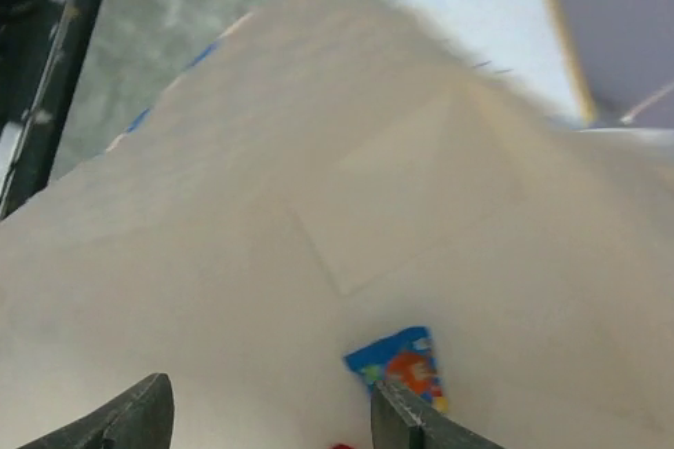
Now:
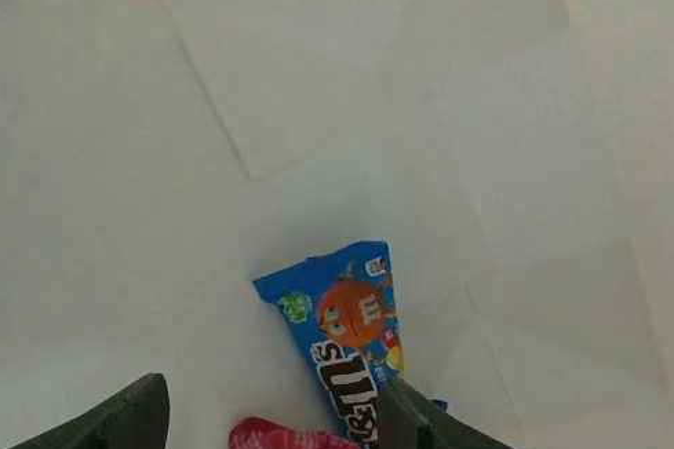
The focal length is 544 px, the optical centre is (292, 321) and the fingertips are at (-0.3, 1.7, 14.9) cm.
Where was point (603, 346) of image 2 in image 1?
[604, 401]
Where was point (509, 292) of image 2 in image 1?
[525, 362]
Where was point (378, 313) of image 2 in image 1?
[425, 373]
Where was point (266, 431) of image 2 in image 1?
out of view
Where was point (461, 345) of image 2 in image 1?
[496, 403]
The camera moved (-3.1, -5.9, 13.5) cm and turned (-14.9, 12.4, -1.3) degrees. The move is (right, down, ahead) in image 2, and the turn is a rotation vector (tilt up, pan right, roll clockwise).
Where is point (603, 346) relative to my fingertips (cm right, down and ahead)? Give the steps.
In image 1: (604, 401)
Lens distortion: small
With the camera's turn undone = (604, 401) rotated by (14.9, -12.4, 1.3) degrees = (461, 263)
Disparity in x = 461 - 603 = -142 px
Pixels from centre = 461 - 292 = 169 px
Depth = (focal length * move right - pixels from centre * move ahead) / disparity = (544 * (-3.1) - 169 * 13.5) / (-142) = (-1686.4 - 2281.5) / (-142) = -3967.9 / (-142) = 27.9 cm
Right of the camera = (x - centre x) * depth / focal length = (603 - 292) * 27.9 / 544 = 16.0 cm
Down from the camera = (y - centre y) * depth / focal length = (346 - 321) * 27.9 / 544 = 1.3 cm
Offset = (right, down, depth) - fingertips = (16.0, 1.3, 27.9) - (-0.3, 1.7, 14.9) = (16.3, -0.4, 13.0) cm
Between the fingers? no
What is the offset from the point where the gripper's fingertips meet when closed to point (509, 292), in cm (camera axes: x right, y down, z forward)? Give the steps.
In image 1: (525, 362)
Lens distortion: small
With the camera's turn undone = (525, 362) rotated by (14.9, -12.4, 1.3) degrees = (398, 224)
Disparity in x = 398 - 509 = -111 px
Pixels from centre = 398 - 292 = 106 px
Depth = (focal length * move right - pixels from centre * move ahead) / disparity = (544 * (-3.1) - 106 * 13.5) / (-111) = (-1686.4 - 1431) / (-111) = -3117.4 / (-111) = 28.1 cm
Right of the camera = (x - centre x) * depth / focal length = (509 - 292) * 28.1 / 544 = 11.2 cm
Down from the camera = (y - centre y) * depth / focal length = (292 - 321) * 28.1 / 544 = -1.5 cm
Offset = (right, down, depth) - fingertips = (11.2, -1.5, 28.1) - (-0.3, 1.7, 14.9) = (11.5, -3.2, 13.2) cm
Between the fingers? no
